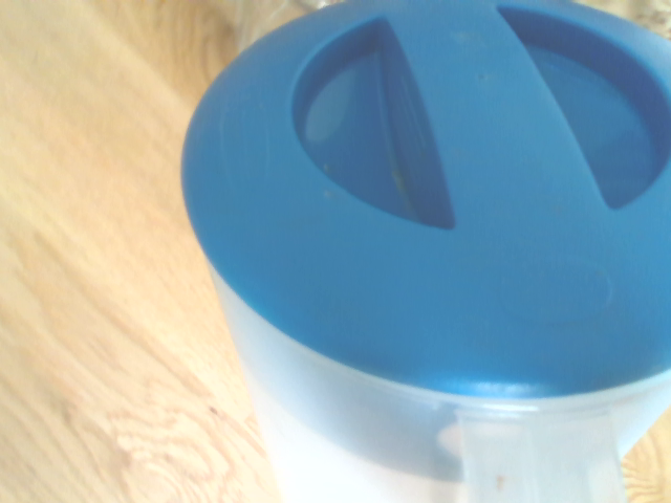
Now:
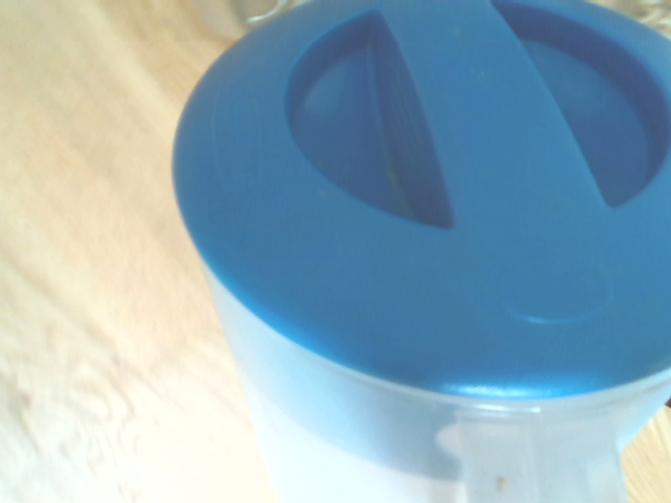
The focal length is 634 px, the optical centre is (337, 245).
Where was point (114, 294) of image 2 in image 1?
[206, 338]
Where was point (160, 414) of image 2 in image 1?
[262, 469]
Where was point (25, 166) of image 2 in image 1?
[119, 215]
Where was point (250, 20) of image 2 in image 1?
hidden
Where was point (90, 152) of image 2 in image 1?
[176, 198]
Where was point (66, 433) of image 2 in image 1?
[168, 495]
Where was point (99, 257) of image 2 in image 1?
[189, 300]
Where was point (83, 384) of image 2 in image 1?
[182, 437]
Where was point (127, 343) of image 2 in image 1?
[222, 389]
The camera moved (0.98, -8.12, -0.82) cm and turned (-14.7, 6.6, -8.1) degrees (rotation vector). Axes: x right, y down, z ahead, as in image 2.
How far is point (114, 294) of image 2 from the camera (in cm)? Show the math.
Same point in image 1: (206, 338)
Lens distortion: small
With the camera's turn undone = (206, 338) rotated by (14.7, -6.6, 8.1) degrees = (127, 150)
Parallax in y = 150 − 294 = -144 px
Pixels from centre = 150 − 245 = -95 px
Depth = (focal length × move down − pixels from centre × move ahead) / parallax = (634 × (-8.12) − (-95) × (-0.82)) / (-144) = (-5148.08 − 77.9) / (-144) = -5225.98 / (-144) = 36.3 cm
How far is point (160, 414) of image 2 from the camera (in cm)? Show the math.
Same point in image 1: (262, 469)
Lens distortion: small
With the camera's turn undone = (262, 469) rotated by (14.7, -6.6, 8.1) degrees = (174, 284)
Parallax in y = 284 − 414 = -130 px
Pixels from centre = 284 − 245 = 39 px
Depth = (focal length × move down − pixels from centre × move ahead) / parallax = (634 × (-8.12) − 39 × (-0.82)) / (-130) = (-5148.08 − (-31.98)) / (-130) = -5116.1 / (-130) = 39.4 cm
